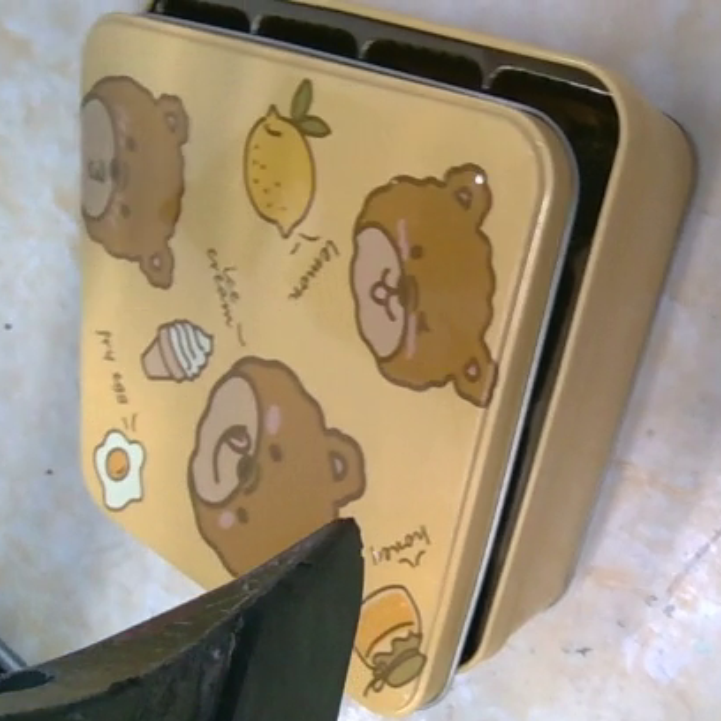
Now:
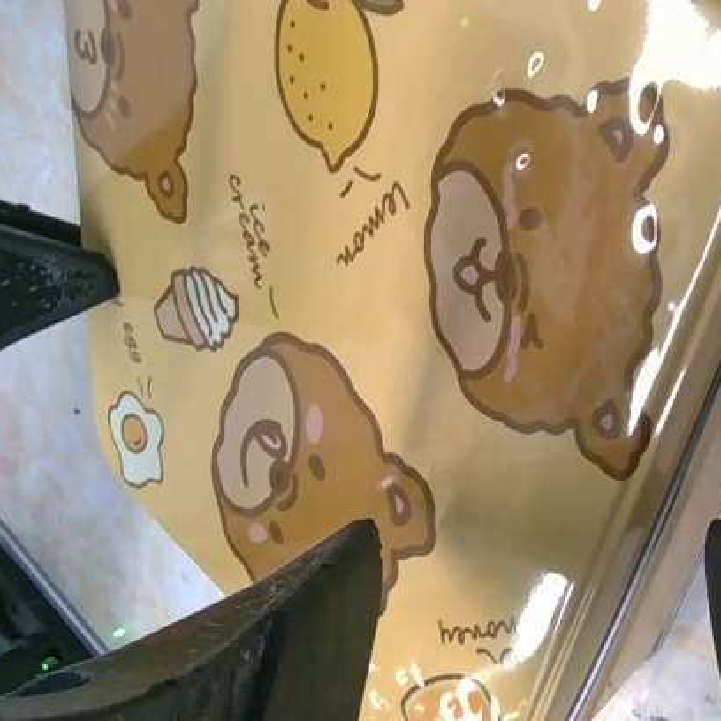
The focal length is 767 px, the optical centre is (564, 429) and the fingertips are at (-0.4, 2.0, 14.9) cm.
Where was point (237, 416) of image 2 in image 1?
[210, 428]
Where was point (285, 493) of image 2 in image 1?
[250, 480]
